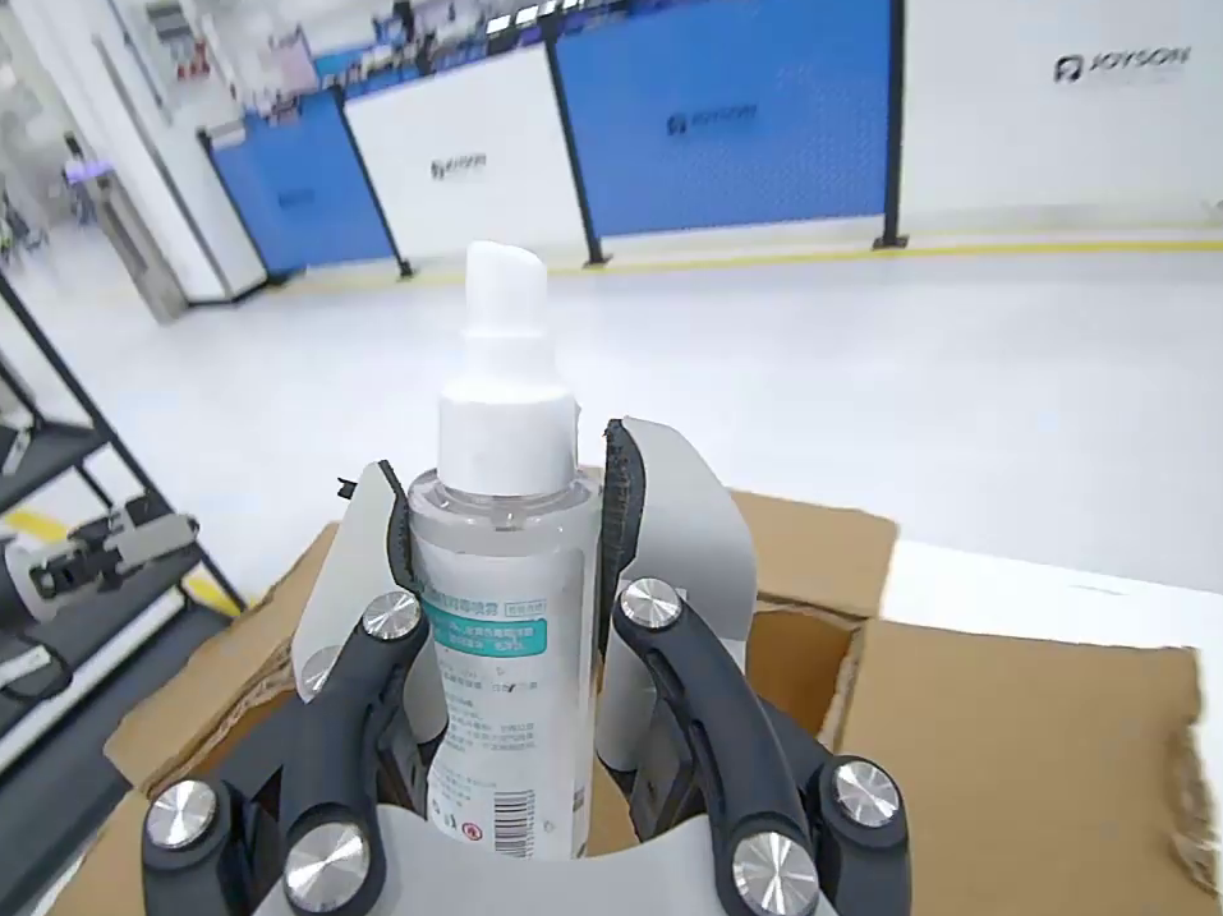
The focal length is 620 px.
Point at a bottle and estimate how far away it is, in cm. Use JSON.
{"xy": [509, 516], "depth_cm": 10.5}
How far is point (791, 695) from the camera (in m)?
0.351
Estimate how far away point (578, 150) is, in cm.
300.0
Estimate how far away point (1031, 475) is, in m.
1.393
